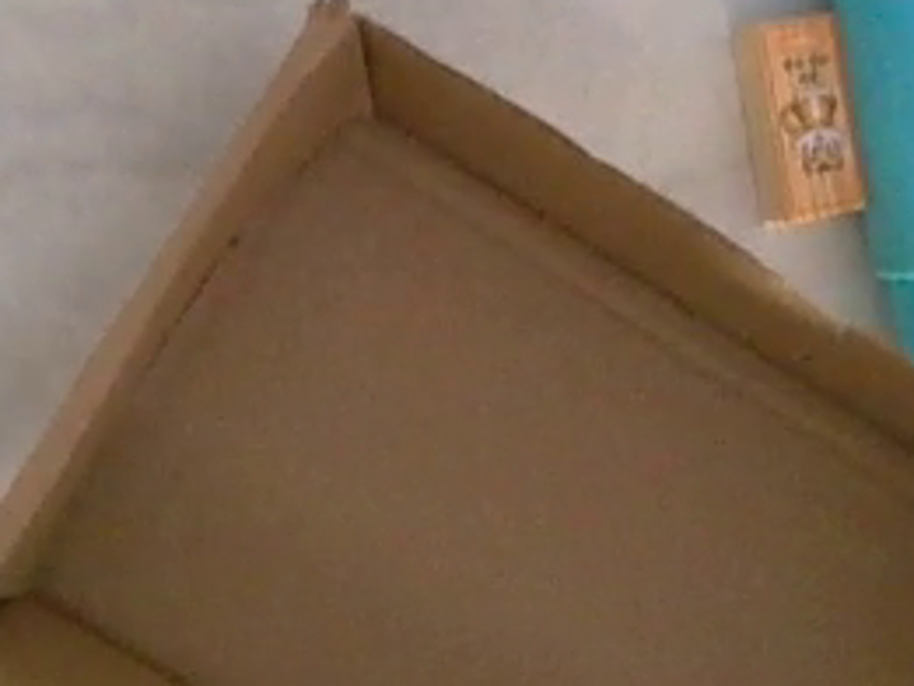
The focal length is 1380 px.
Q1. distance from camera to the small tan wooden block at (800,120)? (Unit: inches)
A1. 16.2

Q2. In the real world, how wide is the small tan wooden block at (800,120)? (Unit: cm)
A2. 3.2

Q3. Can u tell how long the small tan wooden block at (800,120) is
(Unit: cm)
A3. 6.1

